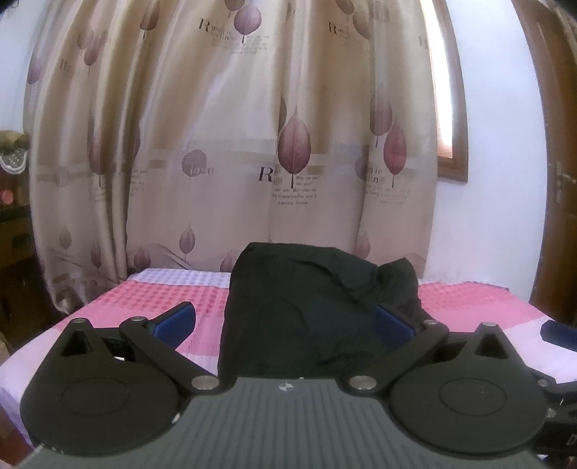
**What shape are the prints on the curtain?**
They are leaf-shaped, rounded with a pointed end.

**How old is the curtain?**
Can't tell from the photo.

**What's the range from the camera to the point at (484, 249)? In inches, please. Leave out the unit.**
29.1

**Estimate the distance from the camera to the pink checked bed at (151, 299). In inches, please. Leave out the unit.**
22.5

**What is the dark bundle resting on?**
On the bed.

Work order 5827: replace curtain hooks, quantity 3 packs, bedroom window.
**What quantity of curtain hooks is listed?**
3 packs

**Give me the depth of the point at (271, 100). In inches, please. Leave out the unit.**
26.1

